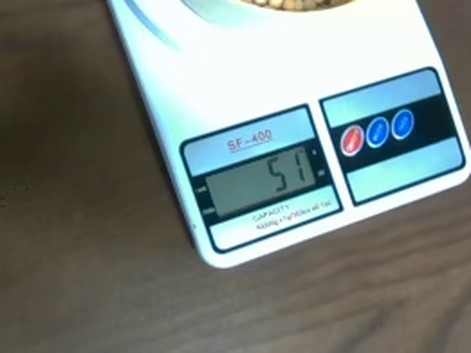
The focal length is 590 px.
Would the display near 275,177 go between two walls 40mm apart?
yes

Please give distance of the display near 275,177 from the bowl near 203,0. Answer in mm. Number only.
86

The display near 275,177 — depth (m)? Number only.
0.279

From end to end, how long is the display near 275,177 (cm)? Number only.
5.0

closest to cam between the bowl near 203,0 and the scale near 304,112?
bowl

